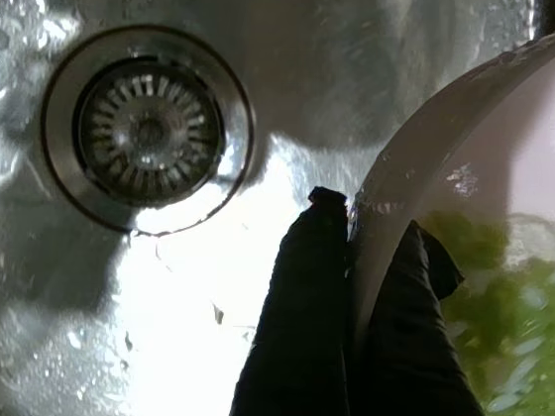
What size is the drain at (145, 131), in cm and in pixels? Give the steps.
Real span ≈ 11.5 cm
Opposite edges: (43, 131), (250, 131)
Span in the image = 250 - 43 = 207 px
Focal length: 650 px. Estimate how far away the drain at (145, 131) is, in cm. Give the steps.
Depth = focal length × real span / span in the image = 650 × 11.5 / 207 = 36.1 cm
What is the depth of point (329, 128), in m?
0.378
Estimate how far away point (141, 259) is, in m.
0.385
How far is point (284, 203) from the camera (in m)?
0.388
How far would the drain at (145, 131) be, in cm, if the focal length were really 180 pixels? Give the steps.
Depth = focal length × real span / span in the image = 180 × 11.5 / 207 = 10.0 cm
